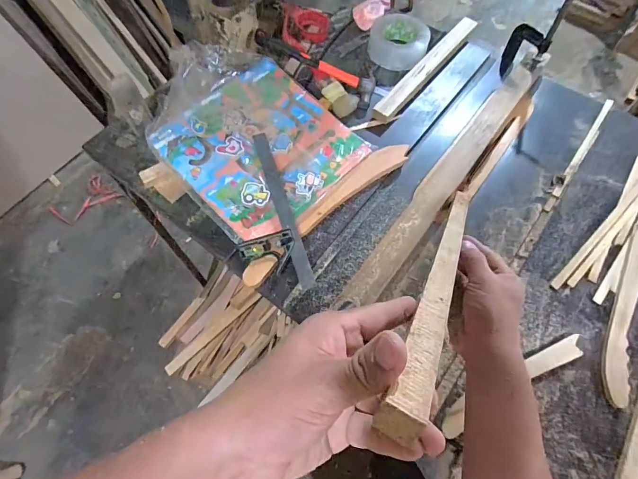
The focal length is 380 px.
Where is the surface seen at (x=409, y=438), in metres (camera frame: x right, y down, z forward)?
(0.045, 0.098, 0.187)

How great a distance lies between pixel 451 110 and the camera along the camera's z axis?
81.2 cm

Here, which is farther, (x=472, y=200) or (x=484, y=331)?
(x=472, y=200)

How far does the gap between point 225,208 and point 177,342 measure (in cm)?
93.8

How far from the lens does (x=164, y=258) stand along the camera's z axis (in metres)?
1.55

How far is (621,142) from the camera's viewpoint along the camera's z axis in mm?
769

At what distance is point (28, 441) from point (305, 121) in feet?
4.86

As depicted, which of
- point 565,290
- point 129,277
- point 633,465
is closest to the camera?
point 633,465

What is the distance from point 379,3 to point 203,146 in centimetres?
59.1

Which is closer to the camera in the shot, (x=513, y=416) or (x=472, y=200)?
(x=513, y=416)

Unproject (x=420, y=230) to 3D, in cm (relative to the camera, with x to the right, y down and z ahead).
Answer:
(16.9, -1.5, 63.0)

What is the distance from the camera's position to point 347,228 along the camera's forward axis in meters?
0.68

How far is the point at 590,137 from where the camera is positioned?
780mm

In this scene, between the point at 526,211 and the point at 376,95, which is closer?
the point at 526,211

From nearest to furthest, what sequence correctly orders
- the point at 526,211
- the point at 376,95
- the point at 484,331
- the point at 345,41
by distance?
the point at 484,331
the point at 526,211
the point at 376,95
the point at 345,41

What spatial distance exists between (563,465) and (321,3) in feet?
3.50

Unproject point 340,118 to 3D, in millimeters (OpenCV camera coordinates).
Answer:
(44, -251, 784)

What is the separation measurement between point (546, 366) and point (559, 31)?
7.687ft

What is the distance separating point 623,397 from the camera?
1.791 feet

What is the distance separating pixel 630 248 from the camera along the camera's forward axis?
2.154 ft

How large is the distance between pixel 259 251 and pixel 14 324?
1.52 meters

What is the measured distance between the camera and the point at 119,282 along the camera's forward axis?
1534 millimetres

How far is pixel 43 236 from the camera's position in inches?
63.64
